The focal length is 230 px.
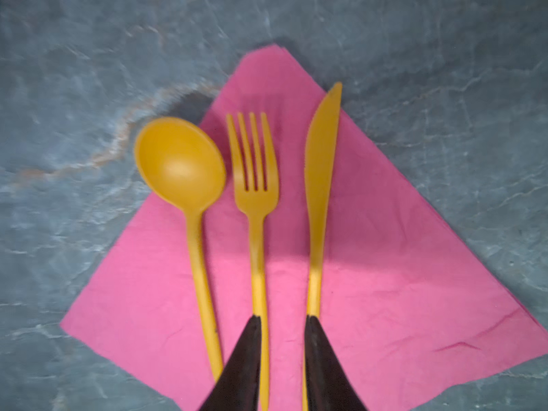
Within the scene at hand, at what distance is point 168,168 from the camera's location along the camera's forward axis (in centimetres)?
11.0

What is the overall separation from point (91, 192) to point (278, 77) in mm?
119

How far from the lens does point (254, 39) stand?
103 millimetres

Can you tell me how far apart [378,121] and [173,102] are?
3.95 inches

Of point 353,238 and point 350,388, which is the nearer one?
point 350,388

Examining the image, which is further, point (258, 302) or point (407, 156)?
point (258, 302)

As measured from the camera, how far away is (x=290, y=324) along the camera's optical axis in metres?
0.139

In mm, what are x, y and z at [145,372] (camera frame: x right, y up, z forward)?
(-87, -106, 164)

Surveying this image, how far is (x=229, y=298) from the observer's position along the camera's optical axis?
0.139m

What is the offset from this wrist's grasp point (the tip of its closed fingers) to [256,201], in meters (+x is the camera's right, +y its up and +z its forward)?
(-0.011, 0.049, 0.021)

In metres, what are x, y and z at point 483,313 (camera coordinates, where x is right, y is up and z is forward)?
(0.111, -0.054, 0.119)

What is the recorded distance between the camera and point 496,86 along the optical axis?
0.318 feet

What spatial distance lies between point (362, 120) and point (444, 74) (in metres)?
0.039

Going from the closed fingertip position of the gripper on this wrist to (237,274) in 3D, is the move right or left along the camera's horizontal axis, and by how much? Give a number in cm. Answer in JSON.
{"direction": "left", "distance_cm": 2.3}

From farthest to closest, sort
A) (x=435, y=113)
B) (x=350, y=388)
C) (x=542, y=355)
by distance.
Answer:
(x=542, y=355), (x=435, y=113), (x=350, y=388)

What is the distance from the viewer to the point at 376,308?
0.130 m

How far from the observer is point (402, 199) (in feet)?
0.369

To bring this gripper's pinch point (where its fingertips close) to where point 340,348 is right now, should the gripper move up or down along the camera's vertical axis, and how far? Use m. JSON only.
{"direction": "down", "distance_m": 0.033}

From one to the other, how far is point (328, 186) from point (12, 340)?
0.238 m

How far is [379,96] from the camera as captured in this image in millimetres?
103

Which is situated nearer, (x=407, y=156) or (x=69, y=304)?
(x=407, y=156)

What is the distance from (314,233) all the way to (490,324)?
10.5cm

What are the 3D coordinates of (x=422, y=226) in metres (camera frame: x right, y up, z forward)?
(0.075, -0.010, 0.113)

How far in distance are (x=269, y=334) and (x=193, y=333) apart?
4.8 cm

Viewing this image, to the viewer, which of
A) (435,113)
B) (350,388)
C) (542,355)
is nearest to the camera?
(350,388)

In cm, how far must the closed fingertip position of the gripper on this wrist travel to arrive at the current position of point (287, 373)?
7.6

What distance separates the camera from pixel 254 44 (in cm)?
10.3
